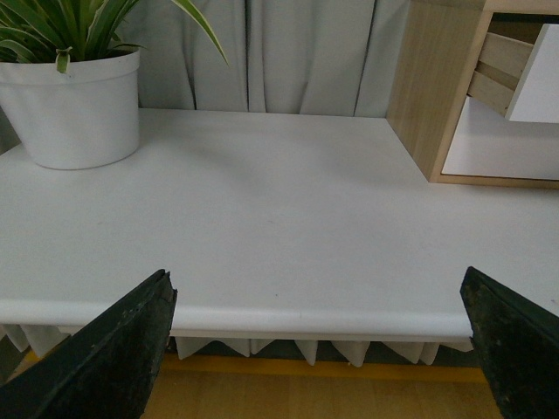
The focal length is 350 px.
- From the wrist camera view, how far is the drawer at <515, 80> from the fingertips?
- About 32.9 cm from the drawer at <515, 80>.
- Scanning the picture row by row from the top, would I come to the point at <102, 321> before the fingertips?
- No.
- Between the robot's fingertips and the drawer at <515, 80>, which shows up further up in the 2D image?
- The drawer at <515, 80> is further up in the 2D image.
